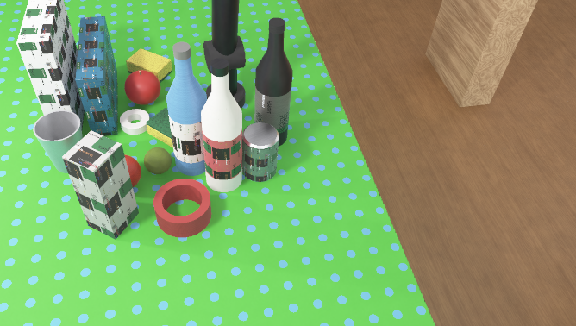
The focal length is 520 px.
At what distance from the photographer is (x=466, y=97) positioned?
7.192 ft

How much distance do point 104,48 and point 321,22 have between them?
165.5cm

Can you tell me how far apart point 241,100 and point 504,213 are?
3.724ft

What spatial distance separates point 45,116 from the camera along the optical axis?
1.03m

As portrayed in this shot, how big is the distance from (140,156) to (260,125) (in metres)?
0.28

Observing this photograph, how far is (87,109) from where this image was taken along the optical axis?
109.0cm

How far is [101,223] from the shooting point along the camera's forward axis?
957 mm

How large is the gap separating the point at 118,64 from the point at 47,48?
37.2cm

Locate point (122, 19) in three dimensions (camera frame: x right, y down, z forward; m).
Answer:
(-0.473, -0.409, 1.463)

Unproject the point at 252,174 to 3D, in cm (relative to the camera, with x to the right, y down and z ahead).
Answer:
(-7.5, 2.4, 107.6)

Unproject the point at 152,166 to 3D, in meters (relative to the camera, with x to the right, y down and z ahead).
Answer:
(-0.278, 0.006, 1.053)

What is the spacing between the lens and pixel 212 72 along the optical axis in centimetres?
87.4

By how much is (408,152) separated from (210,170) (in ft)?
3.88

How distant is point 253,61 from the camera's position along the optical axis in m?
1.37

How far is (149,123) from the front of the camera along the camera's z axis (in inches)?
44.94

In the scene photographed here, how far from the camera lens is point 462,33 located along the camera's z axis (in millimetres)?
2134

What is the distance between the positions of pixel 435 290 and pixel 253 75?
2.913 feet

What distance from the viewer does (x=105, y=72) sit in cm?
108.4
